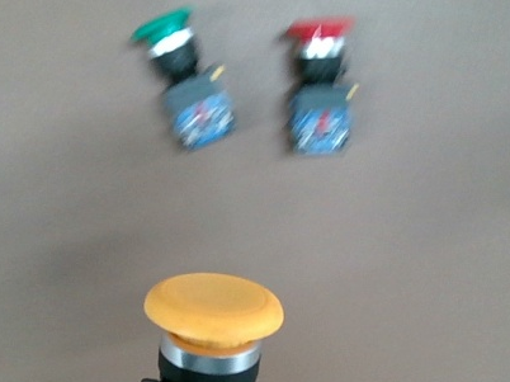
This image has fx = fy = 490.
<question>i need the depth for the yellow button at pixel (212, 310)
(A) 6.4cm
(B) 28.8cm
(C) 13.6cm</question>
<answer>C</answer>
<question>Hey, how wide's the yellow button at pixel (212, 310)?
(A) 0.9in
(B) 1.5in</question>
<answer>B</answer>
